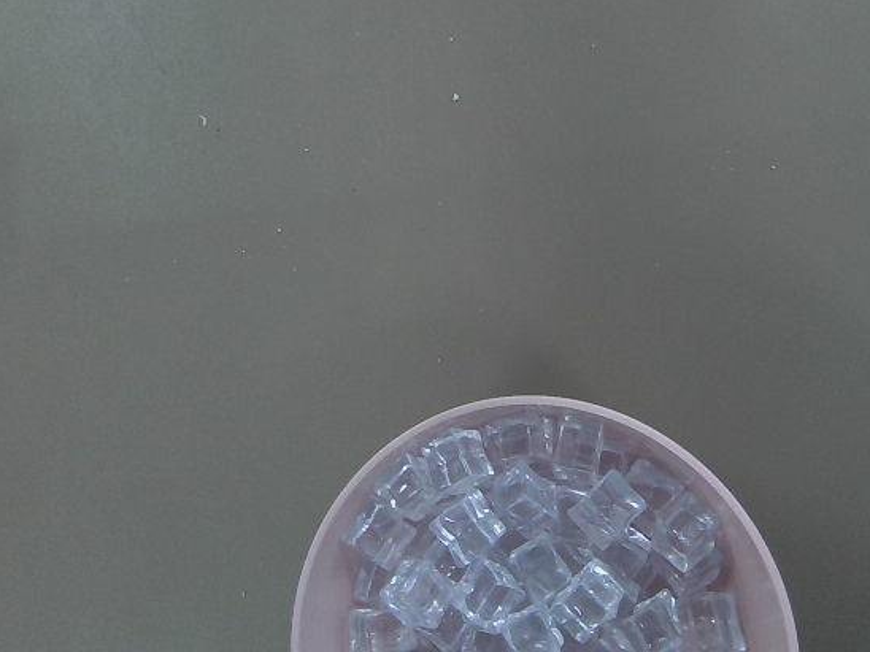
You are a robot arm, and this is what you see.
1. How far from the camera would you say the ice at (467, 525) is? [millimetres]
Depth: 326 millimetres.
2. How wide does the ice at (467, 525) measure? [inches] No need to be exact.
About 1 inch.
